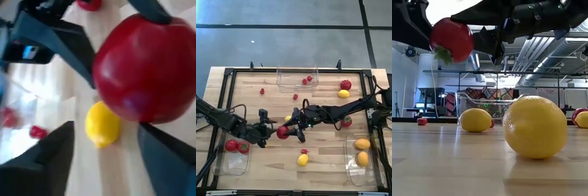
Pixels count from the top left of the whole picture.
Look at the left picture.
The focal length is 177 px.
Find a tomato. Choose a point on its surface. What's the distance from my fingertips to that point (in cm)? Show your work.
Where the fingertips would meet: pixel (108, 130), depth ≈ 11.0 cm
Tomato: pixel (151, 68), depth ≈ 8.1 cm
Ahead = object depth - fingertip depth = 8.1 - 11.0 = -2.9 cm
Right of the fingertips ≈ 1.7 cm
Down from the fingertips ≈ -3.3 cm
Distance = sqrt(ahead^2 + right^2 + down^2) = sqrt((-2.9)^2 + 1.7^2 + (-3.3)^2) = 4.7 cm
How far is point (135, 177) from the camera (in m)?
0.231
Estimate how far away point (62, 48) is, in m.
0.125
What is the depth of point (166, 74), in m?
0.082
